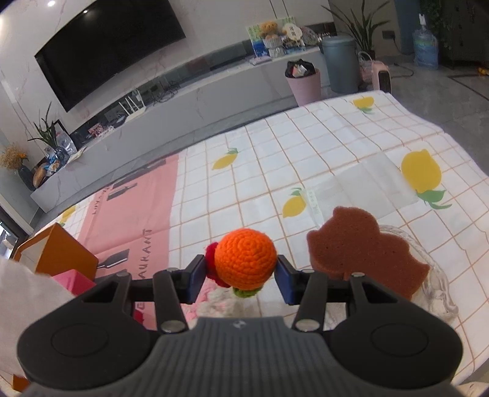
**Question:** To make 'the orange crochet ball is ___ the camera than the brown bear-shaped sponge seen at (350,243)' false, which would you put in the blank, farther from or closer to?
**Answer:** Farther from.

**Question:** In a nearest-first ordering of the brown bear-shaped sponge and the orange crochet ball by distance from the camera, would placing the orange crochet ball second be correct or wrong?
**Answer:** Wrong.

**Question:** Suppose you stand behind the camera facing the same way. Which shoulder, right or left, is the brown bear-shaped sponge farther from?
**Answer:** Left.

**Question:** Two claims: the brown bear-shaped sponge is to the left of the orange crochet ball, or the brown bear-shaped sponge is to the right of the orange crochet ball, from the camera's view. Which direction appears in the false claim: left or right?
**Answer:** Left.

